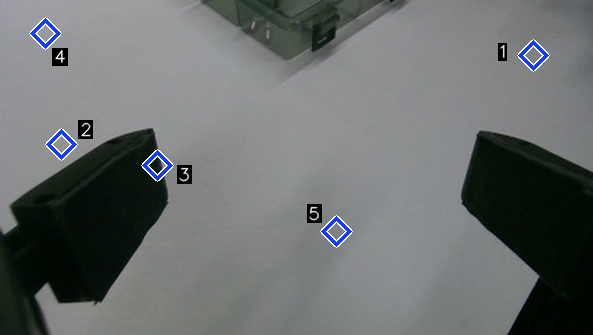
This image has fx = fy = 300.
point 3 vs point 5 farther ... point 5
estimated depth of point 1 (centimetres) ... 28.1
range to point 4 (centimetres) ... 26.4
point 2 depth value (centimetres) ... 20.4
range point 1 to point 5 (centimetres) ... 26.5
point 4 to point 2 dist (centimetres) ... 13.3
